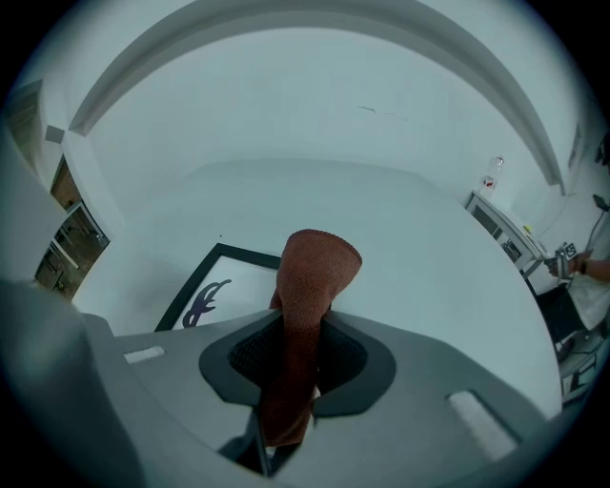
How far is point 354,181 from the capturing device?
40.7cm

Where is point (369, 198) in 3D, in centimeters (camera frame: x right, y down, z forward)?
(16.1, -10.7, 33.7)

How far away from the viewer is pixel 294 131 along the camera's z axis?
0.518m

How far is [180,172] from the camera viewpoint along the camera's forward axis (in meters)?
0.626

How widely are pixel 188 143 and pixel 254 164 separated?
0.442 m

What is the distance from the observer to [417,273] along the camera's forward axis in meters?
0.189

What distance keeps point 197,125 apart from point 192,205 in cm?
53.2

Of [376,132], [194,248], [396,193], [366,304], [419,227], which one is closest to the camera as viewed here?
[366,304]

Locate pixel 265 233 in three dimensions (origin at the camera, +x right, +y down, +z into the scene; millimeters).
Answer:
(-65, -12, 230)

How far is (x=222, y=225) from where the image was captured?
245mm

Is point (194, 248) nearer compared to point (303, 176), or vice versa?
point (194, 248)

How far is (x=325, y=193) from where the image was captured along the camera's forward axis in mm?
343

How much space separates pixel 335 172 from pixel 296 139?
26.3cm

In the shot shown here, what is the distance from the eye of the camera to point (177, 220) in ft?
0.841

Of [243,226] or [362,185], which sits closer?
[243,226]

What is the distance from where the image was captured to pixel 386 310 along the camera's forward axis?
0.499ft

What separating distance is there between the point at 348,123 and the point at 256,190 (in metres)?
0.487

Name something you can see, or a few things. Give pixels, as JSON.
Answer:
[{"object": "cloth", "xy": [313, 275]}]
